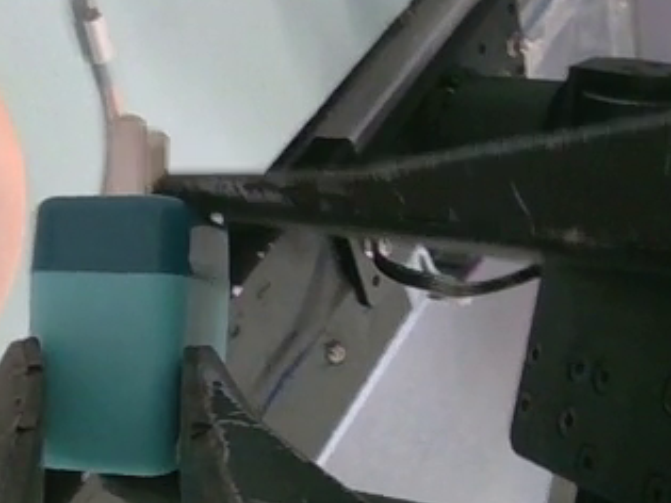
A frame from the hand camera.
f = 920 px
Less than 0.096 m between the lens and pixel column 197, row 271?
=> No.
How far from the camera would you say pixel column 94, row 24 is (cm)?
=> 28.3 cm.
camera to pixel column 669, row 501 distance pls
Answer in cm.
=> 15.1 cm.
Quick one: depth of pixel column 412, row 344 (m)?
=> 0.521 m.
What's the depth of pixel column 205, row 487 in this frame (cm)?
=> 8.7 cm.
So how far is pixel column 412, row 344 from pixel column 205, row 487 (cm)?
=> 43.8 cm.
